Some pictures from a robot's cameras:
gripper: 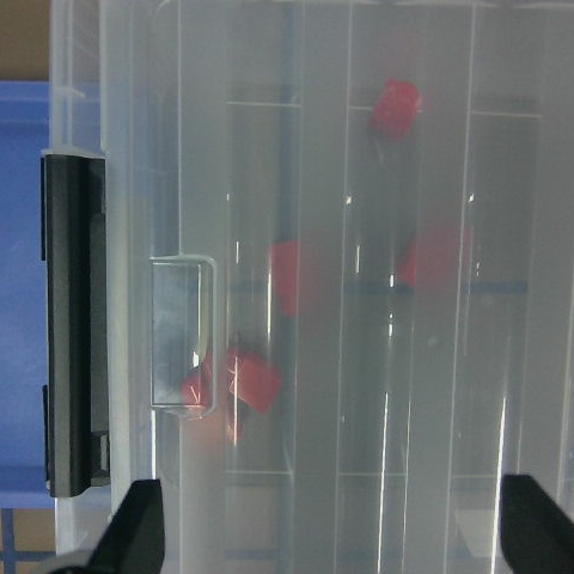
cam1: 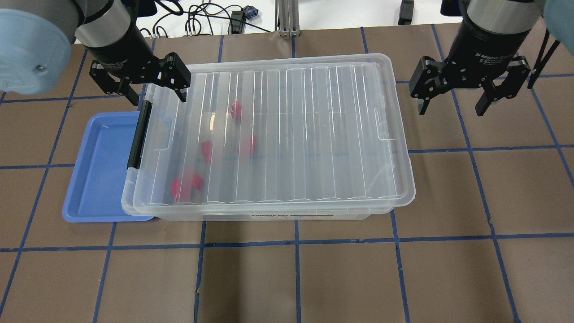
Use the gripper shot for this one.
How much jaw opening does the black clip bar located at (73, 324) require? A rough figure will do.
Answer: About 27 mm.
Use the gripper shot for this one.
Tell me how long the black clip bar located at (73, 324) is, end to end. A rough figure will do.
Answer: About 176 mm.
